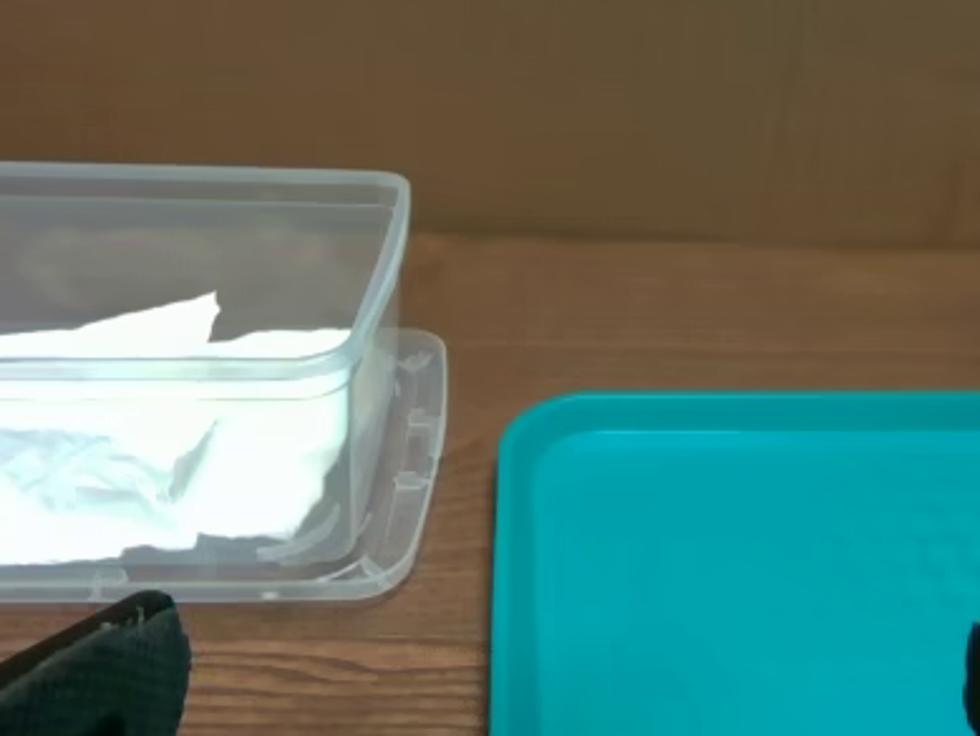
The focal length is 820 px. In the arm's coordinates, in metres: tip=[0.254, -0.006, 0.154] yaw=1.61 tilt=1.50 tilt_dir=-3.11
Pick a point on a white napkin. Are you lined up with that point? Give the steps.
White napkin: at (6, 472)
Spot straight below the gripper: below the image
Error right in the image ≈ -0.206 m
Error up in the image ≈ 0.173 m
Image right, in the arm's axes = (cos(yaw), sin(yaw)) = (cos(1.61), sin(1.61)) = (-0.039, 0.999)
Image up, in the arm's axes = (-sin(yaw), cos(yaw)) = (-0.999, -0.039)
Move = error right · image right + error up · image up = -0.206 · (-0.039, 0.999) + 0.173 · (-0.999, -0.039) = (-0.165, -0.213) m
Target = tip + move = (0.254, -0.006) + (-0.165, -0.213) = (0.089, -0.219) m
Length of the move = √((-0.165)² + (-0.213)²) = 0.269 m
Lined up (within 0.02 m)? 0.269 ≥ 0.02, so no
